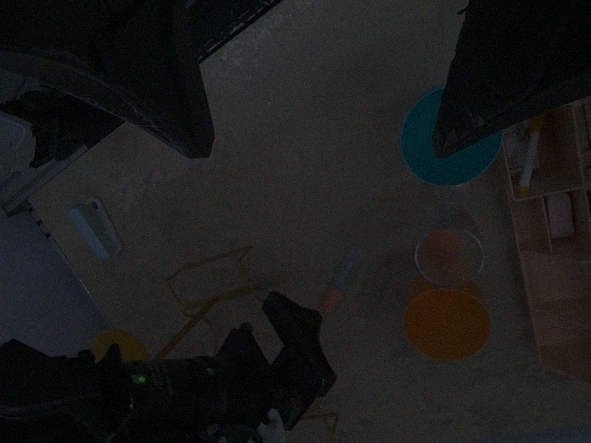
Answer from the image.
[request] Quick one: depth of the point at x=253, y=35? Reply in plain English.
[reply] The camera's distance to the point at x=253, y=35 comes out to 51.5 cm.
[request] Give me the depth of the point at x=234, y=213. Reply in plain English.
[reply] Along the camera's viewing axis, the point at x=234, y=213 is 61.7 cm out.
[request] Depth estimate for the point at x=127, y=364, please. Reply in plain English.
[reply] Looking through the camera, the point at x=127, y=364 is about 27.2 cm away.
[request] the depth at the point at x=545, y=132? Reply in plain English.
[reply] Looking through the camera, the point at x=545, y=132 is about 44.1 cm away.
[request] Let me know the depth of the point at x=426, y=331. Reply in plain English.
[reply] The depth of the point at x=426, y=331 is 43.4 cm.
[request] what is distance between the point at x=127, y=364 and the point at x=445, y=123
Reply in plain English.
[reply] A string stretched from the point at x=127, y=364 to the point at x=445, y=123 would measure 25.3 cm.
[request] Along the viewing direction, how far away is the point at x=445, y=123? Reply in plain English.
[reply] The point at x=445, y=123 lies at roughly 13.6 cm from the camera.
